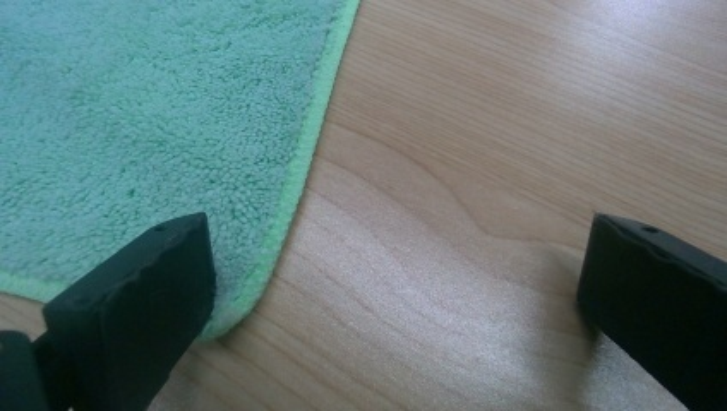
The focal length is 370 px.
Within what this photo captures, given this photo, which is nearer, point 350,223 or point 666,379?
point 666,379

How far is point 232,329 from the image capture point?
0.093 metres

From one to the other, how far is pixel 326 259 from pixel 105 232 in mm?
57

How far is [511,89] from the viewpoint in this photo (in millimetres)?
128

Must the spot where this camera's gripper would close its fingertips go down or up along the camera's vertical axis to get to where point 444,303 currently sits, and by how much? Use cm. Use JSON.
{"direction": "down", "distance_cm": 1.7}

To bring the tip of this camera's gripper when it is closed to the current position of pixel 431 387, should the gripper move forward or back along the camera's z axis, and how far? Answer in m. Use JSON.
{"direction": "back", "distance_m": 0.025}

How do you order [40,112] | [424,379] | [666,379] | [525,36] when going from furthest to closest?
[525,36]
[40,112]
[424,379]
[666,379]

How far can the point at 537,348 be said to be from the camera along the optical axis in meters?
0.091

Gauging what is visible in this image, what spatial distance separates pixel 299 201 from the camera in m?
0.109

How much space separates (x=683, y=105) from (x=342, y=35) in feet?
0.397

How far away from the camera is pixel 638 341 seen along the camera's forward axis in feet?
0.231

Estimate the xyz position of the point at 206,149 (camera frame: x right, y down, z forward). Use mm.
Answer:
(-44, -16, 105)

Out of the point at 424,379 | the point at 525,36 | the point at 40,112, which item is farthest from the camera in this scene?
the point at 525,36

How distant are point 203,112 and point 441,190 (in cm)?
7.5

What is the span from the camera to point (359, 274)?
9.9cm

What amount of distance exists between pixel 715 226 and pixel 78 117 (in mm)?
189

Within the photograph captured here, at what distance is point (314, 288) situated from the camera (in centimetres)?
9.8

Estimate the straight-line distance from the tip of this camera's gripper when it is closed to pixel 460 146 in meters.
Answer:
0.035

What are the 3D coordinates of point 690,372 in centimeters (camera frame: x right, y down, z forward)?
(5.5, 2.8, 6.2)

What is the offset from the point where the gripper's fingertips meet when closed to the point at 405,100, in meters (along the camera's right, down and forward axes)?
(0.006, -0.044, 0.014)

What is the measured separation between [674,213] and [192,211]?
135 mm

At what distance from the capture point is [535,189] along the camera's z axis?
0.111 metres

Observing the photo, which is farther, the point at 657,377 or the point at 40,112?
the point at 40,112

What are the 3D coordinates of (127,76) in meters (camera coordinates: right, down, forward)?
(-0.076, -0.043, 0.121)

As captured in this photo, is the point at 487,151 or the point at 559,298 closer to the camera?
the point at 559,298

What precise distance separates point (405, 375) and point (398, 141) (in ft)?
0.224

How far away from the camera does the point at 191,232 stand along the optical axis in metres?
0.076
